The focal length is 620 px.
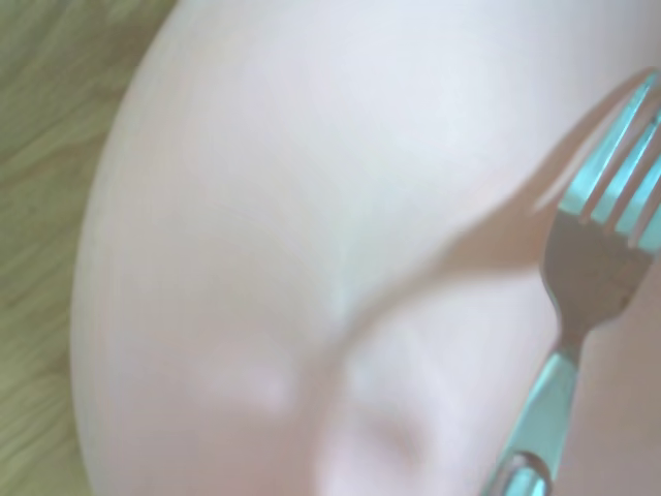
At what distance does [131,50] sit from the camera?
19.6 centimetres

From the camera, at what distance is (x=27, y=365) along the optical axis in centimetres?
21.9

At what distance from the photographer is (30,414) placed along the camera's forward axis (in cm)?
22.2

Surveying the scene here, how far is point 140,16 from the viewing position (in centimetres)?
19.5
